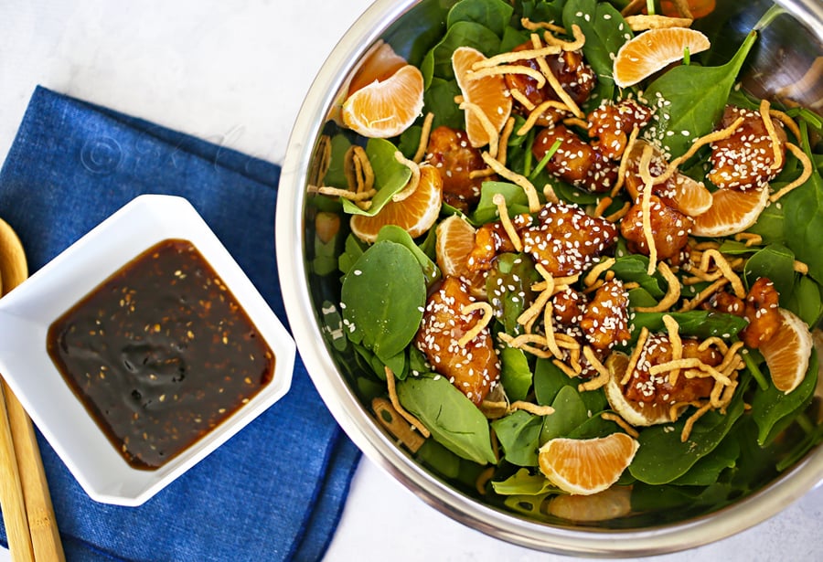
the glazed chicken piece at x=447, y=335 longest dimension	5 centimetres.
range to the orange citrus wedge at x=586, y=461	44 centimetres.
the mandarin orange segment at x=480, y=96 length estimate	4 centimetres.
